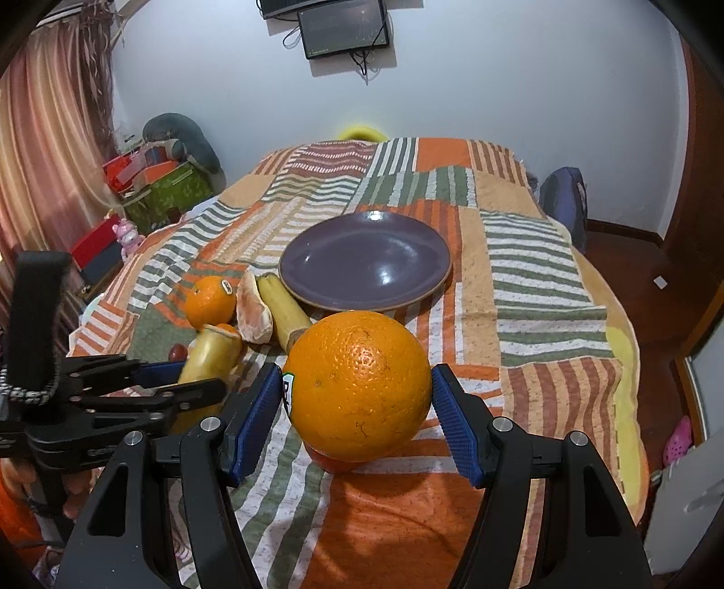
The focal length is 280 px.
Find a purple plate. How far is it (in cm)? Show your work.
Position in the image: (373, 260)
Opposite edges: (280, 260), (450, 260)
Apparent span = 450 - 280 = 170 px
Real span ≈ 19.1 cm
Depth = focal length · real span / apparent span = 280 · 19.1 / 170 = 31.5 cm
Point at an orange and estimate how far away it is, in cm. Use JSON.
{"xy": [358, 381], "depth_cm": 9.4}
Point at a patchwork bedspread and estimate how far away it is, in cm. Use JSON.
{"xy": [534, 334], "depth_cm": 21.5}
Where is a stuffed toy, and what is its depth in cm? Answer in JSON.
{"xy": [126, 232], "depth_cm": 76.2}
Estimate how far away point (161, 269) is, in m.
0.373
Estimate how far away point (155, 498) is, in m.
0.047
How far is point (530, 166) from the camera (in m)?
1.110
